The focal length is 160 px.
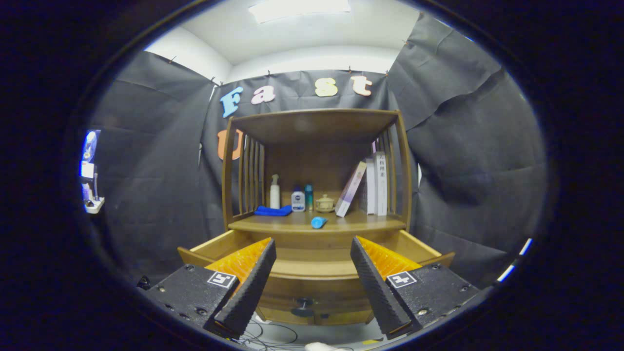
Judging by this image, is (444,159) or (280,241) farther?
(444,159)

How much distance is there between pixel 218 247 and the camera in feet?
0.99

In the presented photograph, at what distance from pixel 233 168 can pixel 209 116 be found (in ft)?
2.18

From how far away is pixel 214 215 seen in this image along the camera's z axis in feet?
3.40

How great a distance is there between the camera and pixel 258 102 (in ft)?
3.96

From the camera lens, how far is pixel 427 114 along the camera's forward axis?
2.411 feet

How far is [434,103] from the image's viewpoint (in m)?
0.63

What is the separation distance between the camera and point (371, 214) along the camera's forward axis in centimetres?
56.0

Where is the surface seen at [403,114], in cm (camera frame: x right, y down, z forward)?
(70.7, -59.2, 103.2)

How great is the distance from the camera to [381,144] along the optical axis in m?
0.57

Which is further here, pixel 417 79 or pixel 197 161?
pixel 197 161

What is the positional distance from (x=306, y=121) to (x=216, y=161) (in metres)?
0.94

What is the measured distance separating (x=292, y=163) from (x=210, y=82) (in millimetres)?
1378

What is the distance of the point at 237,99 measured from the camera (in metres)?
1.17

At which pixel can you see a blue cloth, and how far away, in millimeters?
(273, 210), 605 millimeters

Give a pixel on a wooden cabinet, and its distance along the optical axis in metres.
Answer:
(314,126), 0.547 metres

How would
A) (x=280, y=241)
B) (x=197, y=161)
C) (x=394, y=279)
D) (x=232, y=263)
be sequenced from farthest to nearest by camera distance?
1. (x=197, y=161)
2. (x=280, y=241)
3. (x=232, y=263)
4. (x=394, y=279)

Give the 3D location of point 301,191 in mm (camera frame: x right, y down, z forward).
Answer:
(-70, 71, 706)

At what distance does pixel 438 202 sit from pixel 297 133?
2.946 ft
